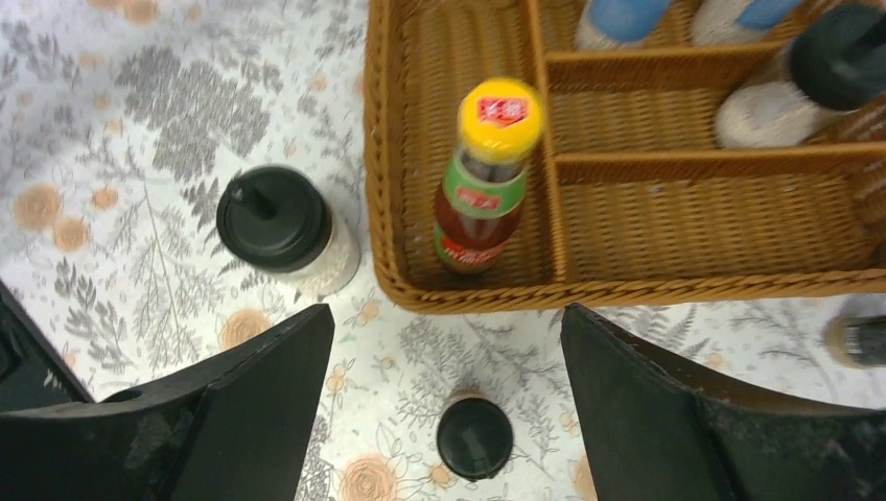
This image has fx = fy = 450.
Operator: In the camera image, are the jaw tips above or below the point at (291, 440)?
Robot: above
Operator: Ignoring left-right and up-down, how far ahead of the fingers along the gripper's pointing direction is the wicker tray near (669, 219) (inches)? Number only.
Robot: 6.9
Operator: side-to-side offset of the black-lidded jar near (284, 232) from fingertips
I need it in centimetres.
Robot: left: 9.0
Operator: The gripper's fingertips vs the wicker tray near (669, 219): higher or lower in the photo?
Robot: lower
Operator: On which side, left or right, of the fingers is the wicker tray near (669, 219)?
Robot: right
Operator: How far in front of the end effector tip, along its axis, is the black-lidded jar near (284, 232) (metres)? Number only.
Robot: 0.090
